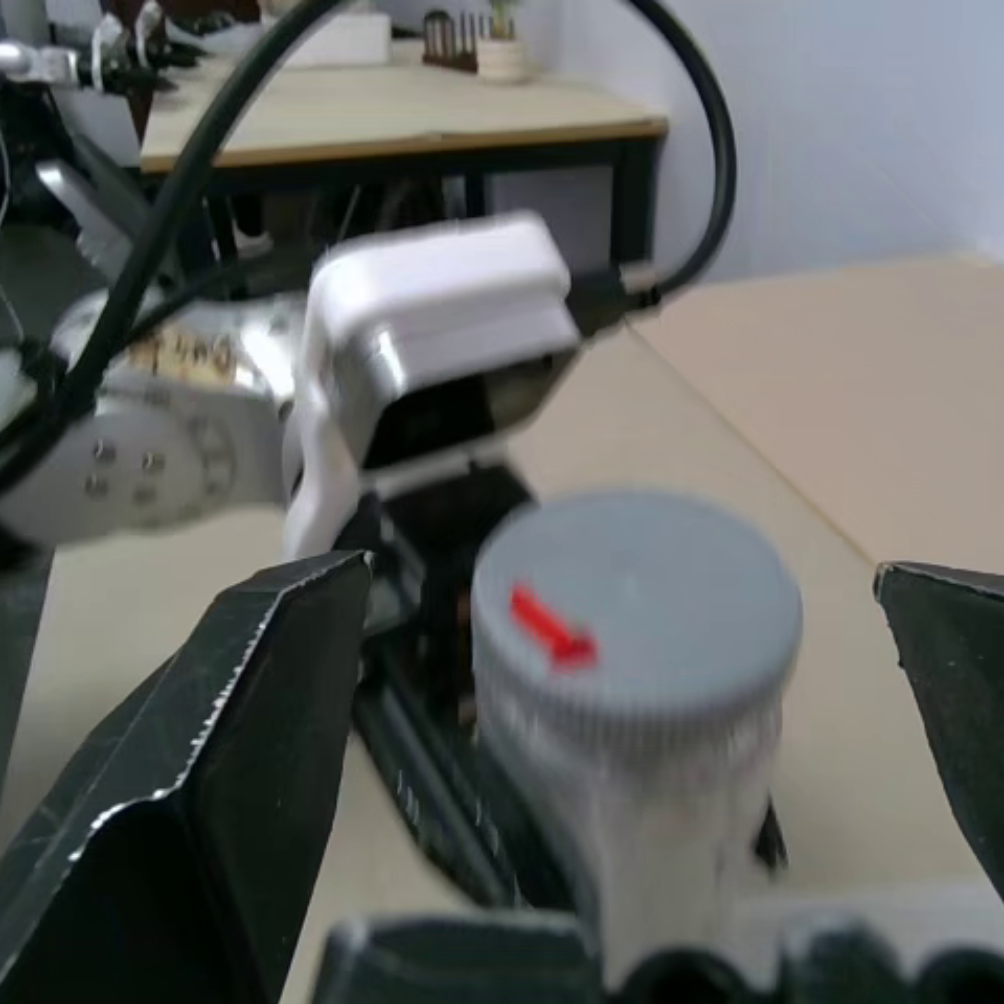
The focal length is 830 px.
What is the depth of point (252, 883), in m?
0.07
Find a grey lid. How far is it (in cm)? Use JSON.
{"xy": [689, 605], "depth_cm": 11.8}
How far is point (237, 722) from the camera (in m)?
0.06
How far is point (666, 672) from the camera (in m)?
0.11
